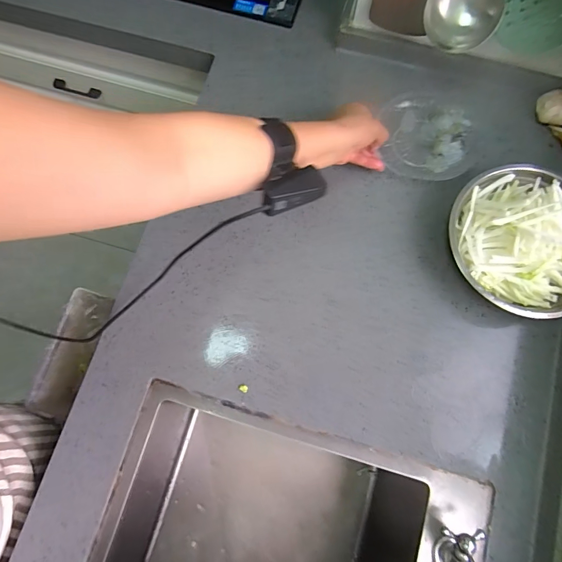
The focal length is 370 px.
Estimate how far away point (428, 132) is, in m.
0.524
